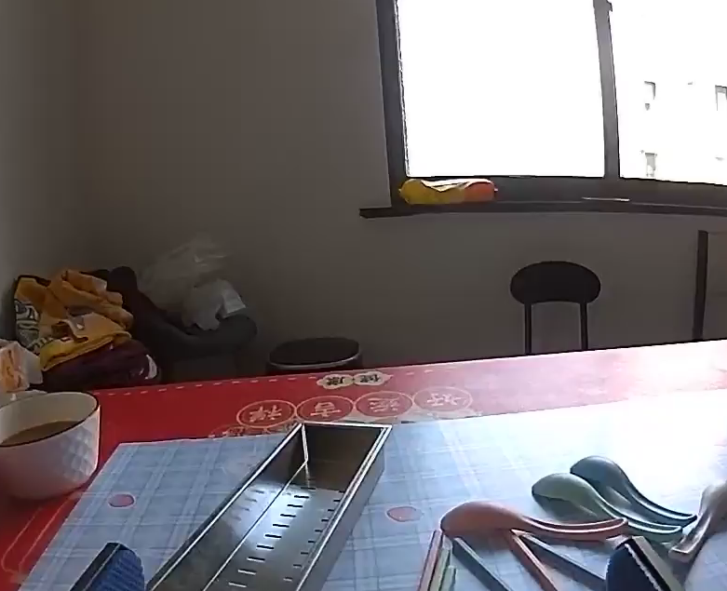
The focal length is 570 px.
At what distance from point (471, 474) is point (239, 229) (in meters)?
1.125

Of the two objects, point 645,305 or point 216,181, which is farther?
point 645,305

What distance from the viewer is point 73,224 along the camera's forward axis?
4.549 ft

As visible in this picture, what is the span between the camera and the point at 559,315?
1.531 m

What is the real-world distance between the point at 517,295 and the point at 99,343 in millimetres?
1042

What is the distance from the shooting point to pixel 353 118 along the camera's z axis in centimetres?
147.3

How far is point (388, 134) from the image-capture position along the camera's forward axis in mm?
1493

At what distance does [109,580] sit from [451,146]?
164.4cm

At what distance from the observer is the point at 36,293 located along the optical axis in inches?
42.08

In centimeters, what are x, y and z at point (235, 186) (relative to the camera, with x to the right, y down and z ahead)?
(-33.6, -29.3, 147.5)

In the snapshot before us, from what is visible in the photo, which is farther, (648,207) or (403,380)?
(648,207)

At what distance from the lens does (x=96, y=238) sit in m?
1.461

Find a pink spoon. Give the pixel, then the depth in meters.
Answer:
[525, 522], 0.401 meters

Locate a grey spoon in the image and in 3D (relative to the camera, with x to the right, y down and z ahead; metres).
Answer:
[710, 516], at (0.279, 0.166, 0.372)

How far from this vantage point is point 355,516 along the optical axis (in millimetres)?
429

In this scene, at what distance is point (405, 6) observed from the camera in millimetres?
1544

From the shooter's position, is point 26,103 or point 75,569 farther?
point 26,103

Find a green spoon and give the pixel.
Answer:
(589,501)

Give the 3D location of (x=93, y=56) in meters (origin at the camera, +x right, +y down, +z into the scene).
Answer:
(-0.745, -0.695, 1.386)

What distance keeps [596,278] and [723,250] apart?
1.802ft

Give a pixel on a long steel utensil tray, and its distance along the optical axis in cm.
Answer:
(271, 543), 41.5 cm
